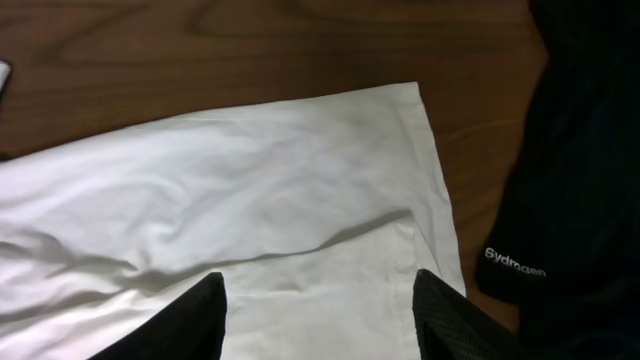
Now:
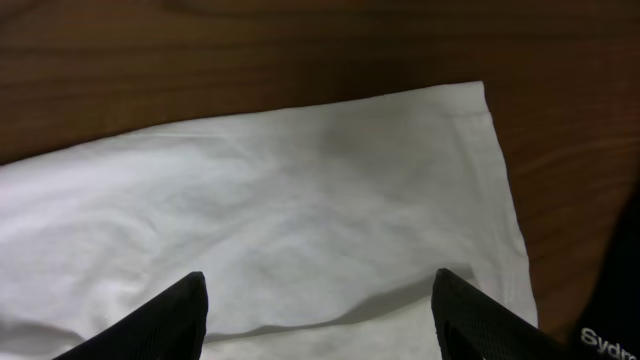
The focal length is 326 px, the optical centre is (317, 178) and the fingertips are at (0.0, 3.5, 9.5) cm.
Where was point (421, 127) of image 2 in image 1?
[375, 114]
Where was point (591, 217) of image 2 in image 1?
[492, 173]
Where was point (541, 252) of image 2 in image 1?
[459, 197]
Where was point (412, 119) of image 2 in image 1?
[369, 108]
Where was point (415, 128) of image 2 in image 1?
[371, 114]
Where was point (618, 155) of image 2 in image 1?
[508, 130]
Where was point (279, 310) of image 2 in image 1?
[276, 242]
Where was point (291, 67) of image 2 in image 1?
[281, 72]
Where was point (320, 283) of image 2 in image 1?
[305, 222]
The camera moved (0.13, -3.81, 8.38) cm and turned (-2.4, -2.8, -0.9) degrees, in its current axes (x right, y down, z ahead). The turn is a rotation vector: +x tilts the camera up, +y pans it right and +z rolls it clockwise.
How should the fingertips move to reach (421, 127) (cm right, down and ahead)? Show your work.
Match in image 1: (375, 114)
Lens distortion: small
Corrected for the turn = (375, 114) rotated by (2.4, 2.8, 0.9) degrees = (393, 100)
Shift in x = 393 − 421 = -28 px
Pixels from centre = 393 − 317 = 76 px
Depth = (focal length × move right − pixels from centre × move ahead) / shift = (326 × 0.13 − 76 × 8.38) / (-28) = (42.38 − 636.88) / (-28) = -594.5 / (-28) = 21.2 cm
Right of the camera = (x − centre x) × depth / focal length = (421 − 317) × 21.2 / 326 = 6.8 cm
Down from the camera = (y − centre y) × depth / focal length = (127 − 178) × 21.2 / 326 = -3.3 cm
From the fingertips = (right, down, depth) − fingertips = (6.8, -3.3, 21.2) − (0.0, 3.5, 9.5) = (6.8, -6.8, 11.7) cm
Between the fingers? no
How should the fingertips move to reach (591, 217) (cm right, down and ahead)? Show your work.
Match in image 1: (492, 173)
Lens distortion: small
Corrected for the turn = (492, 173) rotated by (2.4, 2.8, 0.9) degrees = (514, 162)
Shift in x = 514 − 591 = -77 px
Pixels from centre = 514 − 317 = 197 px
Depth = (focal length × move right − pixels from centre × move ahead) / shift = (326 × 0.13 − 197 × 8.38) / (-77) = (42.38 − 1650.86) / (-77) = -1608.48 / (-77) = 20.9 cm
Right of the camera ≈ 17.9 cm
Down from the camera ≈ 2.5 cm
From the fingertips = (right, down, depth) − fingertips = (17.9, 2.5, 20.9) − (0.0, 3.5, 9.5) = (17.9, -1.0, 11.4) cm
Between the fingers? no
